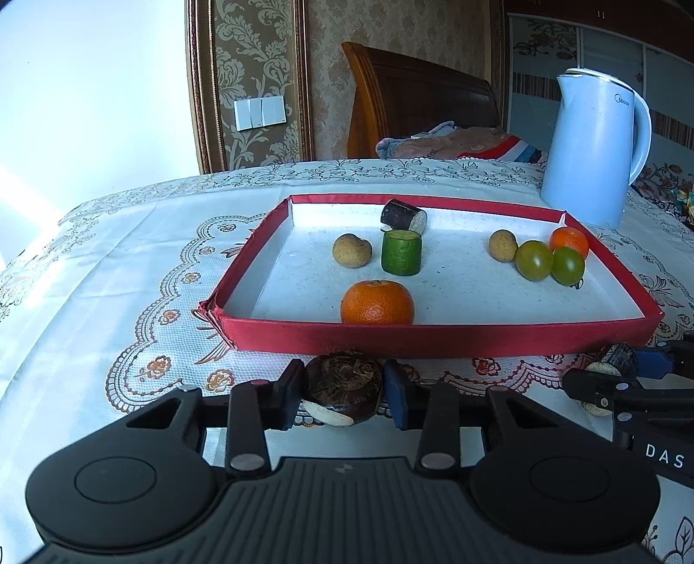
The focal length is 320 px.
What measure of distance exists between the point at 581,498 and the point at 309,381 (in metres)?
0.117

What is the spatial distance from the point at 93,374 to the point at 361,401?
18.3 cm

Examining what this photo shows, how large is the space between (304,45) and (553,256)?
38.92 inches

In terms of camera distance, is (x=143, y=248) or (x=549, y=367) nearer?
(x=549, y=367)

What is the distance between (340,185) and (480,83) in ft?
7.458

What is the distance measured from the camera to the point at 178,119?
2.163 feet

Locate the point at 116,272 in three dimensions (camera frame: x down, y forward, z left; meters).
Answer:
(-0.018, 0.273, 0.234)

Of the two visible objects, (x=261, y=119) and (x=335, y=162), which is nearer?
(x=335, y=162)

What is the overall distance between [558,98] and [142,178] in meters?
3.698

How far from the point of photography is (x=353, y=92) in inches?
44.16

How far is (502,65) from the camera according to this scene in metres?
2.233

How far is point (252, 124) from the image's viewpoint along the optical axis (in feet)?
2.656

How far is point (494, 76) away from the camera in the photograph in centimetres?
213.2

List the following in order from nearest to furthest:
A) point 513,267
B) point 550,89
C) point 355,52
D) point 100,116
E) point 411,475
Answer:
point 411,475 < point 513,267 < point 100,116 < point 355,52 < point 550,89

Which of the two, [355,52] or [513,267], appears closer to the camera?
[513,267]

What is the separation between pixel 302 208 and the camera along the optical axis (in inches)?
12.74

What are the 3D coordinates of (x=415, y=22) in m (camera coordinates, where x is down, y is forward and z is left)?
(-1.372, 1.214, -0.366)

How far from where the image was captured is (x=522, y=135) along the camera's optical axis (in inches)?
112.76

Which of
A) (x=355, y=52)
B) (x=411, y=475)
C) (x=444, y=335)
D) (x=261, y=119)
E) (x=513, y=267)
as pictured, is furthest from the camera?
(x=355, y=52)

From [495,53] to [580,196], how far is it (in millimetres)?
2701

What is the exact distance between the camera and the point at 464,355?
7.04 inches

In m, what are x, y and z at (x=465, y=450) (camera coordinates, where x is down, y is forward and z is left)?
(0.075, 0.130, -0.057)

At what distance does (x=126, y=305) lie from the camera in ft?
0.751
